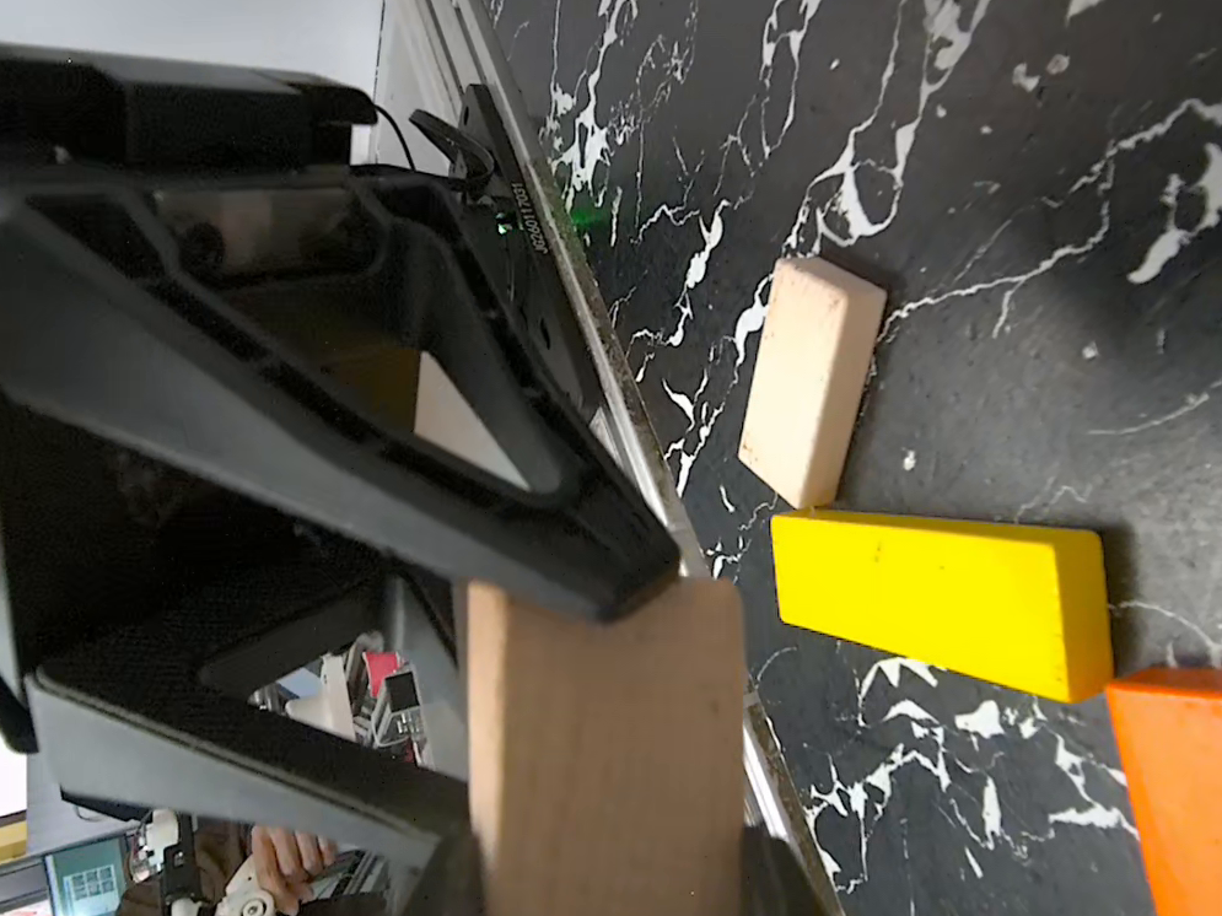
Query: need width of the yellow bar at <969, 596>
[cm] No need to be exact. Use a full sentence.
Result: For the yellow bar at <969, 596>, the width is 3 centimeters.
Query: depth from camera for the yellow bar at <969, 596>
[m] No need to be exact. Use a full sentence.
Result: Along the camera's viewing axis, the yellow bar at <969, 596> is 0.18 meters out.
